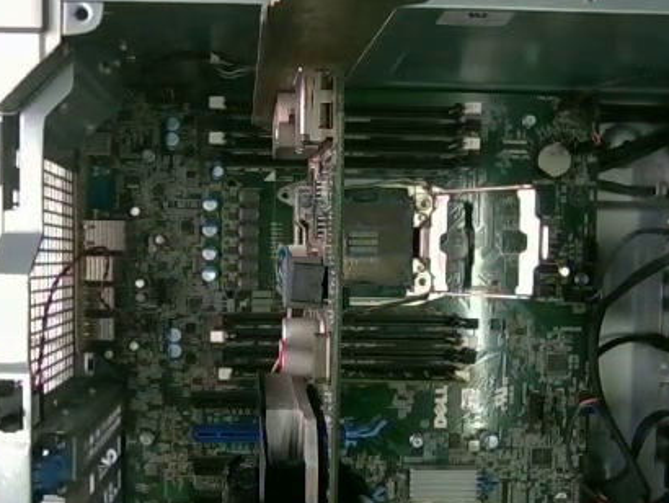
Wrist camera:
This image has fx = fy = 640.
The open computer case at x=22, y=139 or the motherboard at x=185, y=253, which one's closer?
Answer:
The open computer case
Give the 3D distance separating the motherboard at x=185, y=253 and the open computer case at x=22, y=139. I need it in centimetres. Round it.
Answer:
~15 cm
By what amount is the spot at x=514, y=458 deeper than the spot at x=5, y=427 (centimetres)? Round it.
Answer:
~18 cm
